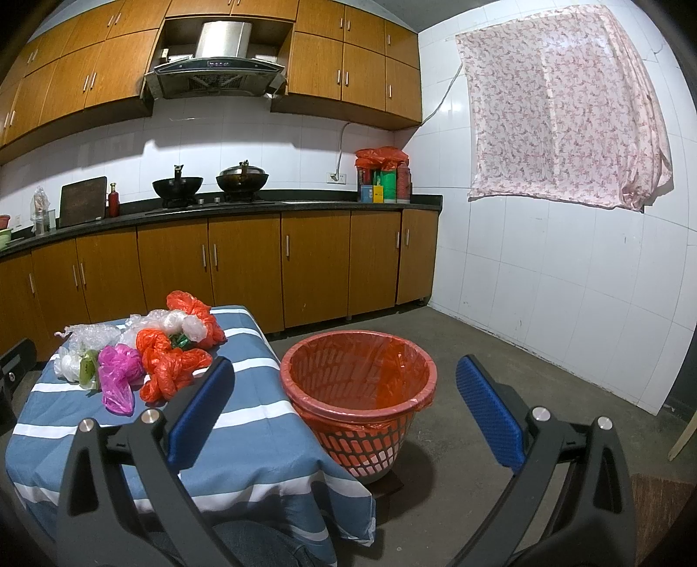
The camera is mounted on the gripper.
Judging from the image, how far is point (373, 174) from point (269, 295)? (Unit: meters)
1.242 m
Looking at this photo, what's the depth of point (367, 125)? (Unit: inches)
77.8 in
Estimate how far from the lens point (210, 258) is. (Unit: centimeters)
118.8 cm
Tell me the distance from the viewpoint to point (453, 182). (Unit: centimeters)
168.2 cm
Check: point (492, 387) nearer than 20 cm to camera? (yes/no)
Yes
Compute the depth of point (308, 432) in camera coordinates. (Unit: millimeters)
307 mm
